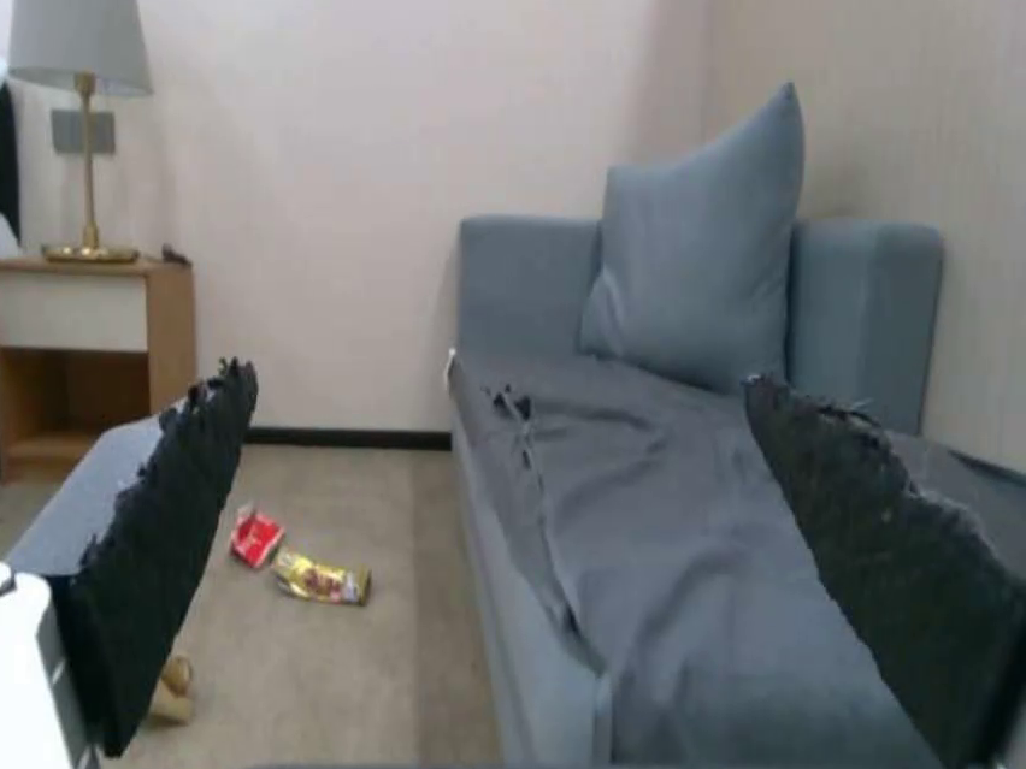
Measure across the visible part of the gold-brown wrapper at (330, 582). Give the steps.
Actual size ~ 19.6 cm
Endpoints: (273, 567), (367, 592)
Size in pixels = sqrt((367 - 273)**2 + (592 - 567)**2) = 97 px
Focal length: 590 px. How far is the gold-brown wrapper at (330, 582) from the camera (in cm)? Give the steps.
Distance = focal length * actual size / size in pixels = 590 * 19.6 / 97 = 119.2 cm
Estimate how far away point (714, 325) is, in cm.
124.7
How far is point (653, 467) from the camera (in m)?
0.786
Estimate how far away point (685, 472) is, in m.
0.765
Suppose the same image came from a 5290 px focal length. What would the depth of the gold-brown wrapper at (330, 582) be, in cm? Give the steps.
Distance = focal length * actual size / size in pixels = 5290 * 19.6 / 97 = 1068.9 cm
